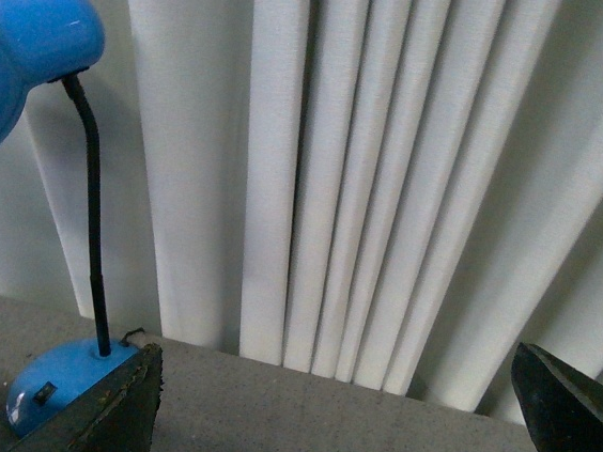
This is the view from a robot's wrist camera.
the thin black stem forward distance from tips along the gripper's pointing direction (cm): 25
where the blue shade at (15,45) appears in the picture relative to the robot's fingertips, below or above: above
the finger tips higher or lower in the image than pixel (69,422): higher
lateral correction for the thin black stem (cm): left by 17
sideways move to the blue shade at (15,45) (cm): left by 18
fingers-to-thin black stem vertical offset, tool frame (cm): up by 3
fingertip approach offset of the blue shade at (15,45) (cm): 21
